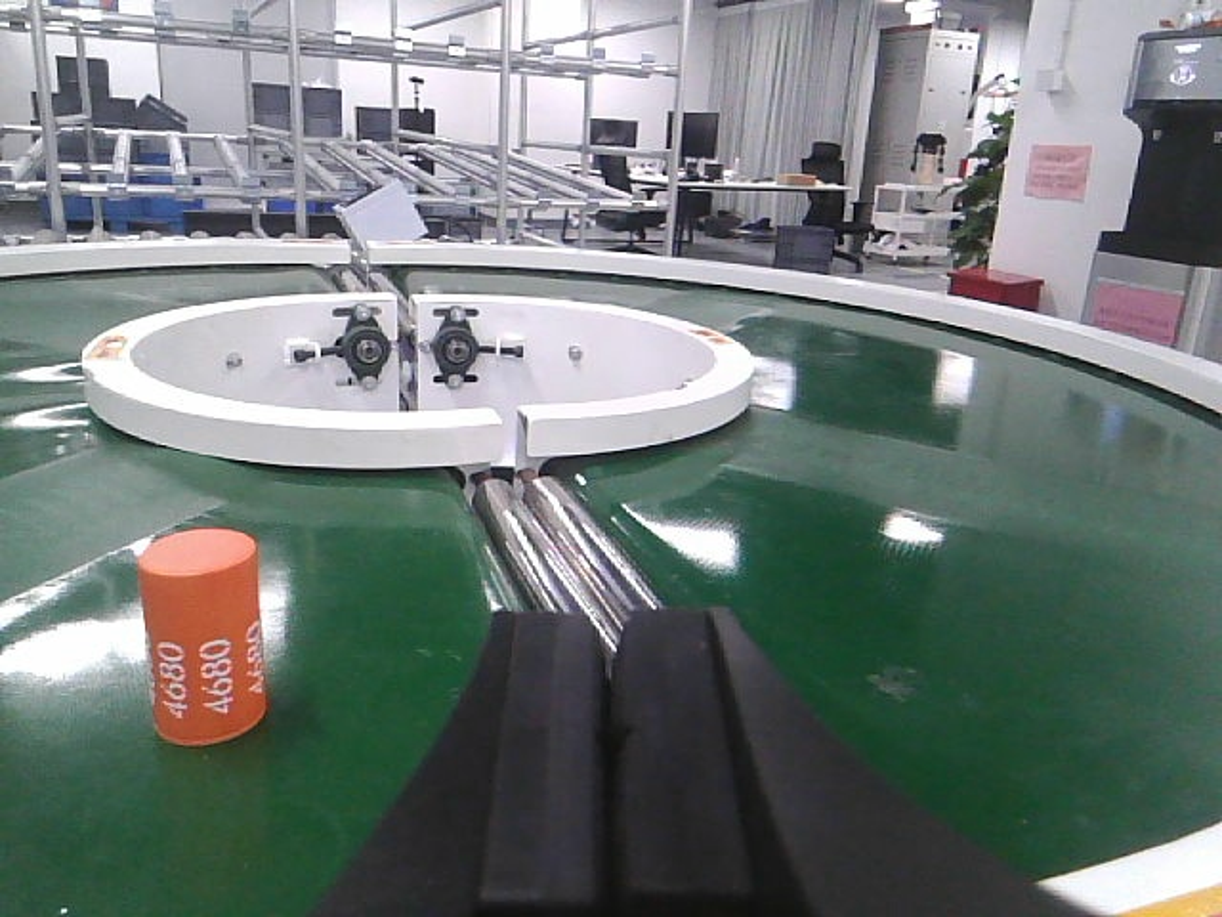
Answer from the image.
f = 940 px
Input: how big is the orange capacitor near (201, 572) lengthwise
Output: 3.4 inches.
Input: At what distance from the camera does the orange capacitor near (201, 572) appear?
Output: 14.4 inches.
